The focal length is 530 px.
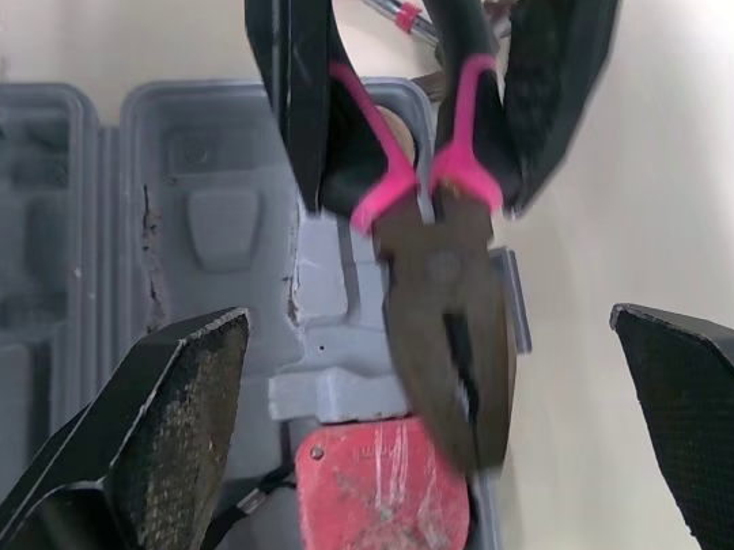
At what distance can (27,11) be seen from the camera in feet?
0.764

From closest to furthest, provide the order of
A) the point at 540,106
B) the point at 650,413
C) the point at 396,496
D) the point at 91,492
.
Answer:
1. the point at 91,492
2. the point at 650,413
3. the point at 540,106
4. the point at 396,496

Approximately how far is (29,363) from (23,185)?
6.7 cm

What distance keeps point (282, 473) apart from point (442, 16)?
0.150 m

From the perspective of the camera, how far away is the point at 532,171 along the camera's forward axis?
0.400ft

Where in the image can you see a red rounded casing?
(381,515)

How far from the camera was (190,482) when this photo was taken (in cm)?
7.1

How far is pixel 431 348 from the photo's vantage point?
0.110 metres

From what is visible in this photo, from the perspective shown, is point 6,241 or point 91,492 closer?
point 91,492

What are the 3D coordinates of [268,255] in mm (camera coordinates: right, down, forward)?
(-38, -7, 208)

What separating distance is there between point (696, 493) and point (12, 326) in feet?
0.668

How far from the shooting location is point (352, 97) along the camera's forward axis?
0.409ft

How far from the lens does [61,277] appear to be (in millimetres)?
194

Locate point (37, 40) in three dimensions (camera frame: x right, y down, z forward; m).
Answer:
(-0.138, -0.098, 0.229)

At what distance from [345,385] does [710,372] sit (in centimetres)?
13.3

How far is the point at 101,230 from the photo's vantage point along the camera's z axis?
0.187 metres

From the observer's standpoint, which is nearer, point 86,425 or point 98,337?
point 86,425

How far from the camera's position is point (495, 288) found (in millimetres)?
114
